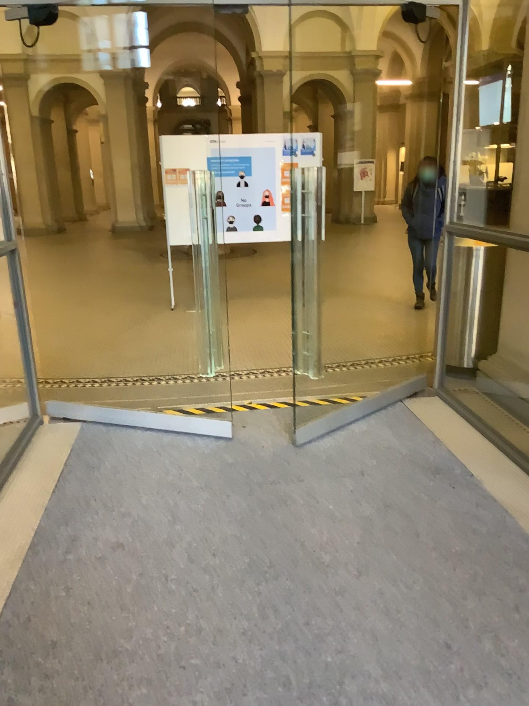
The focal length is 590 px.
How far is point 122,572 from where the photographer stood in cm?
233

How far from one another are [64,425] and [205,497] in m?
1.33

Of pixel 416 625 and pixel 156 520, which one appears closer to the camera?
pixel 416 625

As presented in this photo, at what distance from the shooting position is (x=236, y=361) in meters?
4.76

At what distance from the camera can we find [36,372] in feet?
14.9

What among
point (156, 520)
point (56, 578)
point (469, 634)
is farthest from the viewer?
point (156, 520)

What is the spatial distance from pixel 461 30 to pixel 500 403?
2.31m

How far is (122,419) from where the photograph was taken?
3744mm

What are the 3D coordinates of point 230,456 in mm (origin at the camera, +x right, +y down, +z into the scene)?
(-188, 577, 3306)

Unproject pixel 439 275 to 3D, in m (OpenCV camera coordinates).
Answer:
(1.16, -0.52, 3.90)

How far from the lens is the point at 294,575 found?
2301mm

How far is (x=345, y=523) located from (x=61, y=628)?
123cm

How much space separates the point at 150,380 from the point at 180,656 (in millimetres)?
2671

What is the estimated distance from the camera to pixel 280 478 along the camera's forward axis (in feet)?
9.95

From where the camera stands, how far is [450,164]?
3.70 meters

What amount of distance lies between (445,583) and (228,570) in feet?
2.72

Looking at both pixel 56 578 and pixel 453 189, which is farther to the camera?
pixel 453 189

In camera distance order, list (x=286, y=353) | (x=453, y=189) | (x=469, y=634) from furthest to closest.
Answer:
1. (x=286, y=353)
2. (x=453, y=189)
3. (x=469, y=634)

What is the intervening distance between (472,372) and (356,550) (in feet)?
7.91

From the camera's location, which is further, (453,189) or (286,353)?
(286,353)

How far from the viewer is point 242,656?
1.92 meters

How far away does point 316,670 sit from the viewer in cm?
186

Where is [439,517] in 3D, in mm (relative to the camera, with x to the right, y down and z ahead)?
(781, 733, 2641)
